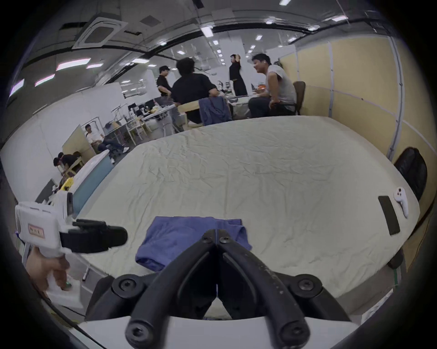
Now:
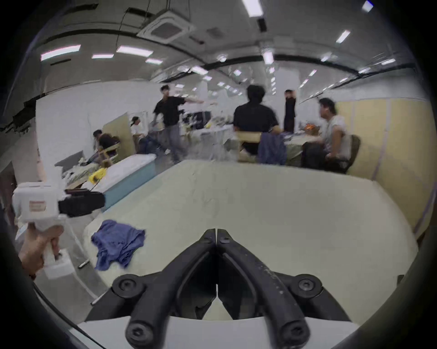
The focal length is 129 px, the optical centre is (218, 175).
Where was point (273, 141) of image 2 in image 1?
[211, 103]
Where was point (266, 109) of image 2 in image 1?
[199, 76]
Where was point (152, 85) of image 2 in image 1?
[98, 89]
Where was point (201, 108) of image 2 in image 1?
[152, 96]
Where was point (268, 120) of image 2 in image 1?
[203, 85]
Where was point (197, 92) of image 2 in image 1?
[145, 82]
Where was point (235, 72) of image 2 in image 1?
[179, 53]
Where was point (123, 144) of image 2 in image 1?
[84, 156]
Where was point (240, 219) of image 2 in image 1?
[177, 171]
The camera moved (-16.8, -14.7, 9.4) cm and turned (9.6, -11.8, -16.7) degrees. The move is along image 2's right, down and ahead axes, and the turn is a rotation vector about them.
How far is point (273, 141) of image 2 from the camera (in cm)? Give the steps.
In image 1: (211, 103)
Lens distortion: too large to triangulate
Depth ~ 120.7 cm
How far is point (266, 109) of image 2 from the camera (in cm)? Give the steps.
In image 1: (199, 76)
Lens distortion: too large to triangulate
Depth ~ 125.2 cm
